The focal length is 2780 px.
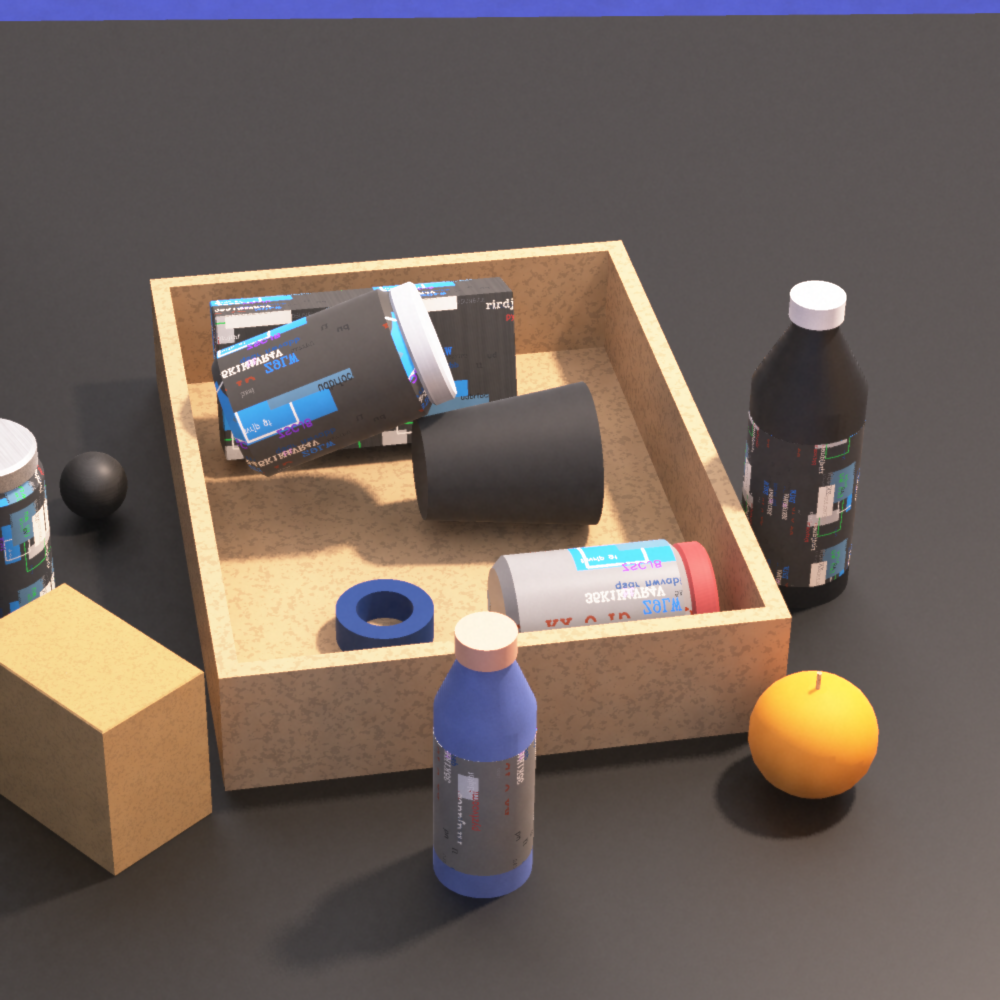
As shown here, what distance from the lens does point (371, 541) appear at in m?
1.627

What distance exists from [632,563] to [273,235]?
1.763ft

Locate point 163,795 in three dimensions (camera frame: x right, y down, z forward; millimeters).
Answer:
(-169, 148, 1398)

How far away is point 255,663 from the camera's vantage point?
141.7cm

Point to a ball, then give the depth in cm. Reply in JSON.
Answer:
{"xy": [93, 485], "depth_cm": 162.0}

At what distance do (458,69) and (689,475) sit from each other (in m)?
0.636

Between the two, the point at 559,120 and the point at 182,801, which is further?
the point at 559,120

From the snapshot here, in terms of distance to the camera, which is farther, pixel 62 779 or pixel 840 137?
pixel 840 137

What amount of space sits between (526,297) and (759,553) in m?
0.338

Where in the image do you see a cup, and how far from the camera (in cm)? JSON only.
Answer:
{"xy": [512, 460], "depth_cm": 158.7}

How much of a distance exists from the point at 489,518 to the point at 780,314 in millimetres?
335

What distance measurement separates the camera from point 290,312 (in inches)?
65.05

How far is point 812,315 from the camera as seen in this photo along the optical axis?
1.494 meters

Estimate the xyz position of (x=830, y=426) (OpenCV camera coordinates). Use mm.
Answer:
(180, -40, 1515)

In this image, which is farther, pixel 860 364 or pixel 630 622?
pixel 860 364

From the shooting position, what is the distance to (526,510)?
1602 millimetres

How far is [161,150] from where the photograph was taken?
2.023 metres

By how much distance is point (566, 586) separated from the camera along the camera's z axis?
4.844ft

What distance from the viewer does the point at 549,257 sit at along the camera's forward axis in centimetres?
176.0
